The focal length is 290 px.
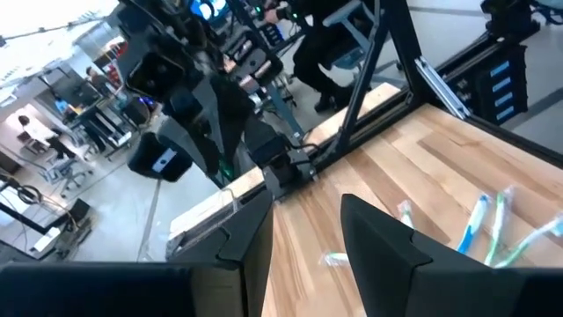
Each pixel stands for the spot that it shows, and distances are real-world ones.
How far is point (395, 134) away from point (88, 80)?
5.513m

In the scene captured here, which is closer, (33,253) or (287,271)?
(287,271)

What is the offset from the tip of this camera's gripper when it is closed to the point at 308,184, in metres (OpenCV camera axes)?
(0.048, 0.036, 0.559)

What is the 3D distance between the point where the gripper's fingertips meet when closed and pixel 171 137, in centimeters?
20.8

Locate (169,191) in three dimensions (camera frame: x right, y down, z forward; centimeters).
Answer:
(-123.7, 33.3, 308.5)

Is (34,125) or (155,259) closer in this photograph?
(155,259)

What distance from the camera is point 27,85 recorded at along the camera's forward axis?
4.338 m

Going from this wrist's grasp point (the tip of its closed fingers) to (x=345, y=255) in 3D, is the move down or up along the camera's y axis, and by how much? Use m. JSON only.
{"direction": "down", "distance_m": 0.142}

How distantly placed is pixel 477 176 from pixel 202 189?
8.216 feet

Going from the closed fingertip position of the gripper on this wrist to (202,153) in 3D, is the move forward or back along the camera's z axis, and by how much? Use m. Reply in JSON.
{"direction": "forward", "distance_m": 0.144}

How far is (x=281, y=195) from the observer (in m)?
0.669

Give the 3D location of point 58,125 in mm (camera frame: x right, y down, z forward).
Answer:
(-3729, -586, 4673)

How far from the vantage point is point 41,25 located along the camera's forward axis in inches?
163.56

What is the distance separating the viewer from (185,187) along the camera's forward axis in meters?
2.972

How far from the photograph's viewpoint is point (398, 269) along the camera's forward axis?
0.065 meters

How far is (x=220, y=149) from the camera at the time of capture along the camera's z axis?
0.236 m

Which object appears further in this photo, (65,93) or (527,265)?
(65,93)

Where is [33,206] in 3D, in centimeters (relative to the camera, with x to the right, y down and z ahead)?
(-322.7, 59.0, 364.4)

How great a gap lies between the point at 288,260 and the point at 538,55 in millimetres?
2072

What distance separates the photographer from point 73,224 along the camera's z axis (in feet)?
11.869

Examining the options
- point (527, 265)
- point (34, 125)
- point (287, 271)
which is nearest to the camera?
point (527, 265)

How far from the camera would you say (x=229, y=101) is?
0.271 meters

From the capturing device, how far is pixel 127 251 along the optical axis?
2.650m

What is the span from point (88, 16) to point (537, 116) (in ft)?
18.361

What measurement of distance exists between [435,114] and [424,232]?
0.288 meters

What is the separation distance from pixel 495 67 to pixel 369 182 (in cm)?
39.6

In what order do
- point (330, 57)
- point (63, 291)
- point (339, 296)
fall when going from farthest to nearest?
point (330, 57), point (339, 296), point (63, 291)
